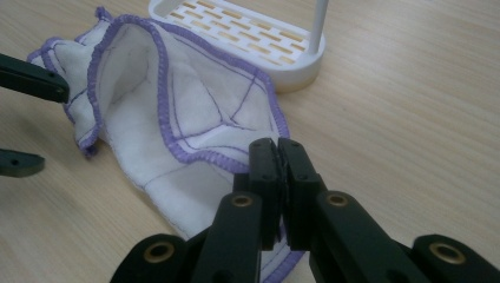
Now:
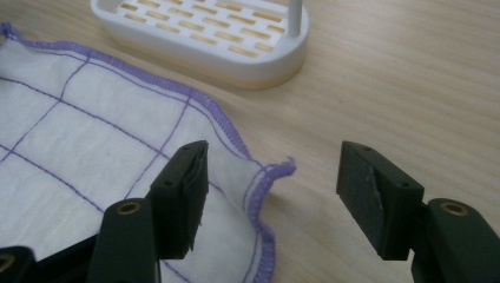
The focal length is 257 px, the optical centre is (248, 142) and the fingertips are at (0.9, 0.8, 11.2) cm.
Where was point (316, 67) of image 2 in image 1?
[326, 81]
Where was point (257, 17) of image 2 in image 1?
[283, 36]
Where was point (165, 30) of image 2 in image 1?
[207, 36]
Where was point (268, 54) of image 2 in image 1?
[290, 65]
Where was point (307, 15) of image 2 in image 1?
[324, 40]
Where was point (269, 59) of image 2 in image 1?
[291, 68]
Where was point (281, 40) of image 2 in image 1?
[301, 56]
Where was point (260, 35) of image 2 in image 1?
[284, 50]
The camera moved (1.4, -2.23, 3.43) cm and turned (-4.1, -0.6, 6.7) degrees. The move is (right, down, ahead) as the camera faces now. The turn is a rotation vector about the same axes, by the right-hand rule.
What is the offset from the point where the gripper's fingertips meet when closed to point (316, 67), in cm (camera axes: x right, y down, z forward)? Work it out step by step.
In image 1: (326, 81)
Lens distortion: small
With the camera's turn undone = (326, 81) rotated by (4.1, 0.6, -6.7) degrees = (322, 52)
Disparity in y = 52 − 67 = -15 px
Pixels from centre = 52 − 142 = -90 px
Depth = (focal length × move down − pixels from centre × move ahead) ÷ disparity = (257 × (-2.23) − (-90) × 3.43) ÷ (-15) = (-573.11 − (-308.7)) ÷ (-15) = -264.41 ÷ (-15) = 17.6 cm
Right of the camera = (x − centre x) × depth ÷ focal length = (316 − 248) × 17.6 ÷ 257 = 4.7 cm
Down from the camera = (y − centre y) × depth ÷ focal length = (67 − 142) × 17.6 ÷ 257 = -5.1 cm
Offset = (right, down, depth) − fingertips = (4.7, -5.1, 17.6) − (0.9, 0.8, 11.2) = (3.8, -5.9, 6.4) cm
Would the fingertips close on that exact spot? no
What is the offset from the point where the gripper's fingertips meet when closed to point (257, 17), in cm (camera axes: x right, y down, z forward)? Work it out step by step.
In image 1: (283, 36)
Lens distortion: small
With the camera's turn undone = (283, 36) rotated by (4.1, 0.6, -6.7) degrees = (273, 10)
Disparity in x = 273 − 257 = 16 px
Pixels from centre = 273 − 248 = 25 px
Depth = (focal length × move right − pixels from centre × move ahead) ÷ disparity = (257 × 1.4 − 25 × 3.43) ÷ 16 = (359.8 − 85.75) ÷ 16 = 274.05 ÷ 16 = 17.1 cm
Right of the camera = (x − centre x) × depth ÷ focal length = (257 − 248) × 17.1 ÷ 257 = 0.6 cm
Down from the camera = (y − centre y) × depth ÷ focal length = (17 − 142) × 17.1 ÷ 257 = -8.3 cm
Offset = (right, down, depth) − fingertips = (0.6, -8.3, 17.1) − (0.9, 0.8, 11.2) = (-0.3, -9.1, 5.9) cm
Would the fingertips close on that exact spot? no
